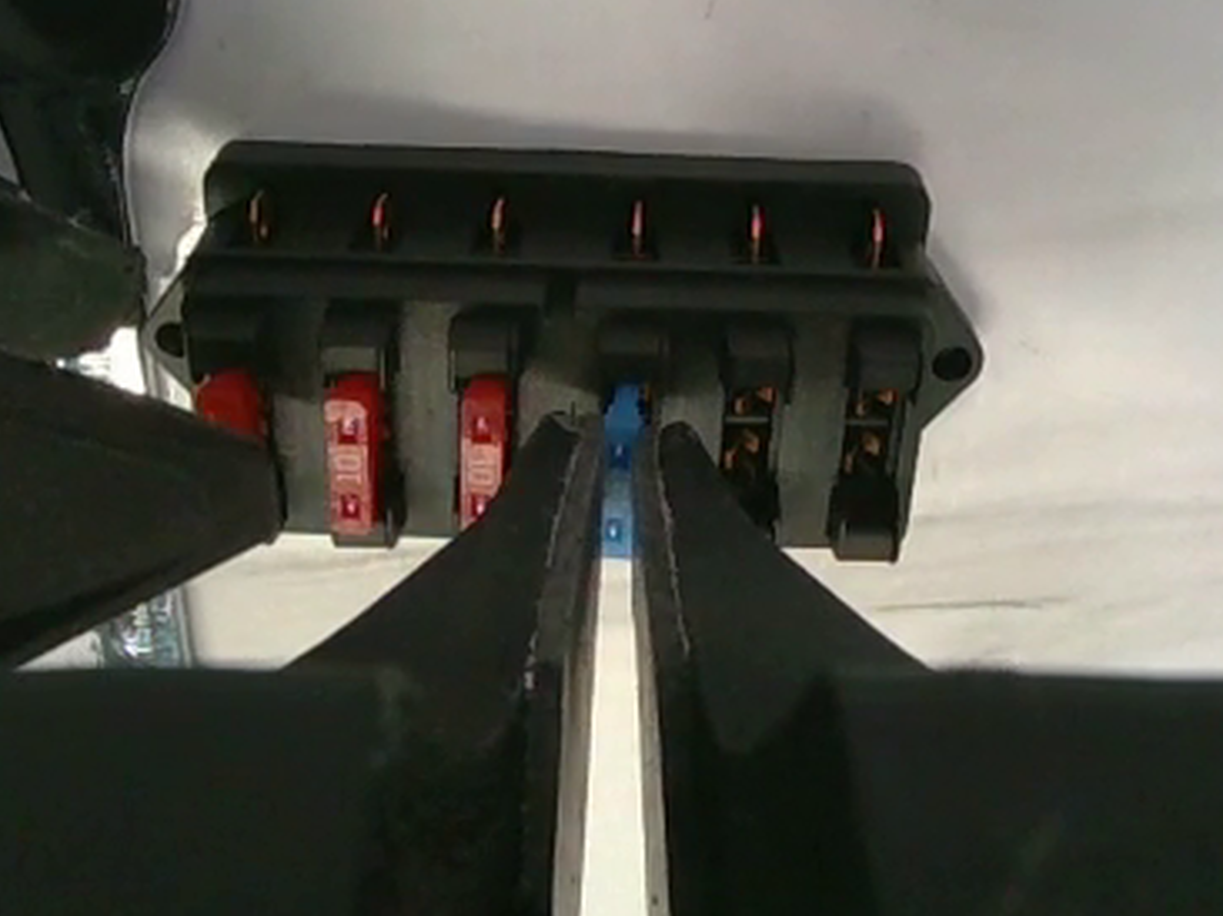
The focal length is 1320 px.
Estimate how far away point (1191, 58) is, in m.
0.170
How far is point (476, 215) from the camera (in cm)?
16.8
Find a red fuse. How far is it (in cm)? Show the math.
Position in the image: (359, 432)
Endpoints: (357, 372), (357, 539)
Apparent size = 539 − 372 = 167 px
Actual size ≈ 2.1 cm
Distance = focal length × actual size / apparent size = 1320 × 2.1 / 167 = 16.6 cm
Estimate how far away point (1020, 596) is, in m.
0.209
